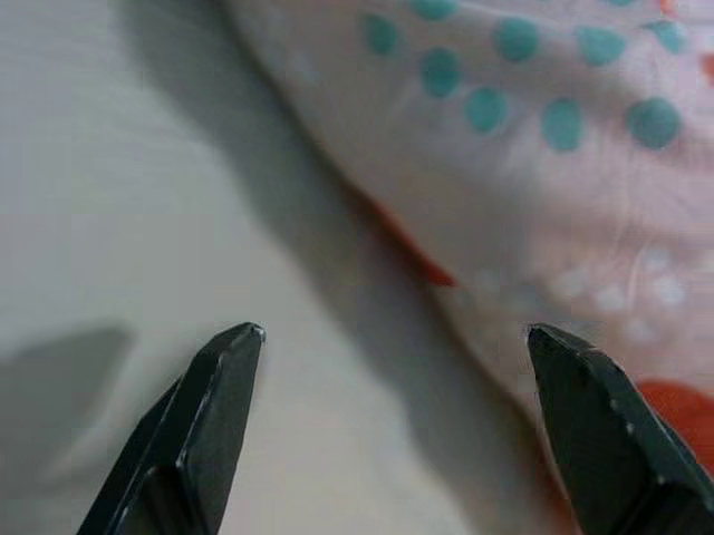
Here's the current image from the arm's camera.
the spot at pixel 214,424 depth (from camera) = 3.1 inches
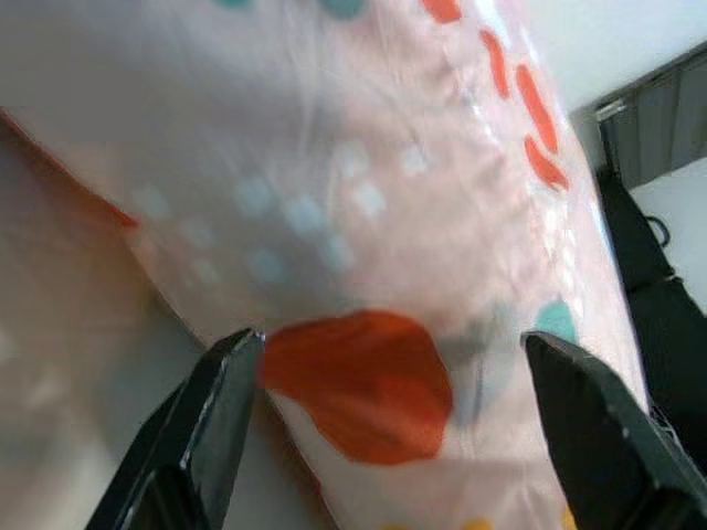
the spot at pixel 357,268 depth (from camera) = 4.7 inches
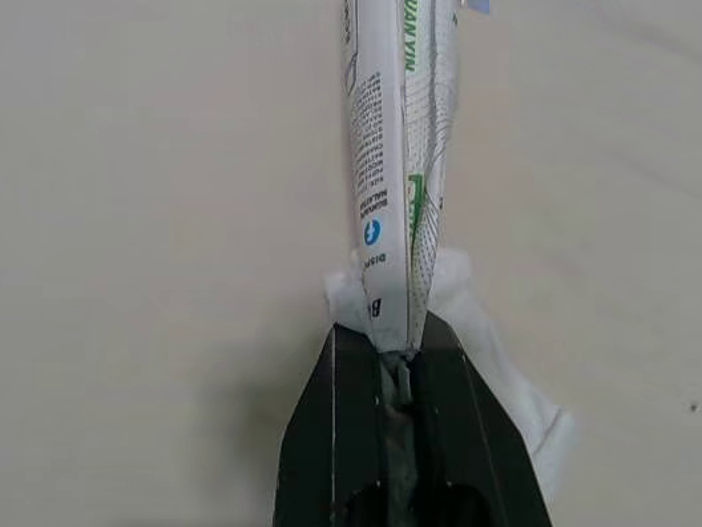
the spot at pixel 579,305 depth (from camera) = 5.1 inches
